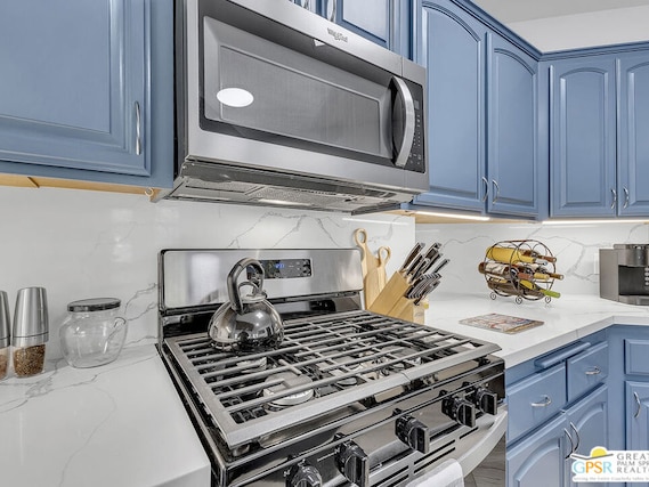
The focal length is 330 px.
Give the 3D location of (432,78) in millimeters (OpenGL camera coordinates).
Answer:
(439, 675, -1364)

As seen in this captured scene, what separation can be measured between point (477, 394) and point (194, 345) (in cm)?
74

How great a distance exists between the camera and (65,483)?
0.40 meters

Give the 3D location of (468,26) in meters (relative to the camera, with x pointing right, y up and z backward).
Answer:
(0.64, 0.97, -1.50)

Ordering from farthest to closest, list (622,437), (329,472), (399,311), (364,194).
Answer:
(622,437) > (399,311) > (364,194) > (329,472)

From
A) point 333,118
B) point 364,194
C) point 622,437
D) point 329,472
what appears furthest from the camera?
point 622,437

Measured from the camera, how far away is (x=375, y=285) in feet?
4.71

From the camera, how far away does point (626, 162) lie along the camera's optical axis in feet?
6.23

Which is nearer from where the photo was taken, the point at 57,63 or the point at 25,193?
the point at 57,63

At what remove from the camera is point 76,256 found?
878mm

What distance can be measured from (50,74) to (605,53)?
8.38 feet

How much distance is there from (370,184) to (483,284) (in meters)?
1.67

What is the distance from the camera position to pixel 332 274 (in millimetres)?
1268

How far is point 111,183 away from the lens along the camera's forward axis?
0.71 meters

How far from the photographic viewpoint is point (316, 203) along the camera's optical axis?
1.22m

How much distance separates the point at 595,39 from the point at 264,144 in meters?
2.68

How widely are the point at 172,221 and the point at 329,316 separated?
0.63m

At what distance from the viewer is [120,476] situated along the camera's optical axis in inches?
16.4

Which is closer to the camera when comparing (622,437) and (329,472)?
(329,472)

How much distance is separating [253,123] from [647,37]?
286 cm

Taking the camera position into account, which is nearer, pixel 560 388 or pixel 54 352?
pixel 54 352

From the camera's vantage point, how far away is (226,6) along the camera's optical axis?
2.35 feet

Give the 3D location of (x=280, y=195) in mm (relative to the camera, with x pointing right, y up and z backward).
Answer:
(-144, 153, -1045)
